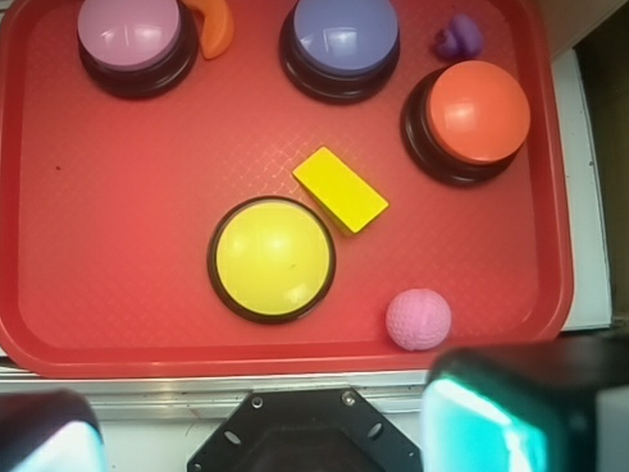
Point to a pink golf ball.
(x=416, y=319)
Depth to pixel (x=226, y=343), please. In millimeters, please.
285 millimeters
Where in the image do you see a red tray, and how far from the camera (in millimeters)?
(x=19, y=209), 279 millimeters
What is the distance between the camera and pixel (x=218, y=1)? In millimeters, please.
308 millimeters
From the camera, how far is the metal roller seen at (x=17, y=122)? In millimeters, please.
I don't see any metal roller in this image.
What depth would a depth sensor at the camera report for the pink button? In millimeters, please.
278 millimeters
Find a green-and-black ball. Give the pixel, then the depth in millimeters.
The camera can't see the green-and-black ball from here.
Depth reading at the yellow button? In millimeters, please.
269 millimeters
